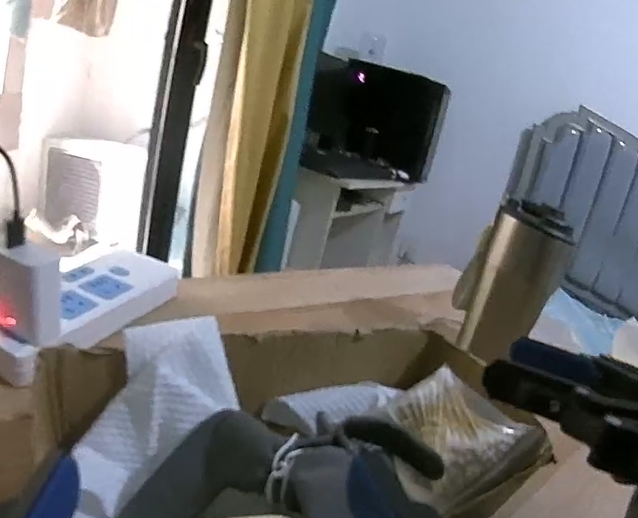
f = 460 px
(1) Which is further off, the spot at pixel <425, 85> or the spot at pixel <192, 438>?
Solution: The spot at pixel <425, 85>
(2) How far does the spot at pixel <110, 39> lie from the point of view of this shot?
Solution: 136 centimeters
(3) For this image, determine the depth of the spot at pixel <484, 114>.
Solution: 204 centimeters
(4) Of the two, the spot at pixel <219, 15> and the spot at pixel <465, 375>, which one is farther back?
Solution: The spot at pixel <219, 15>
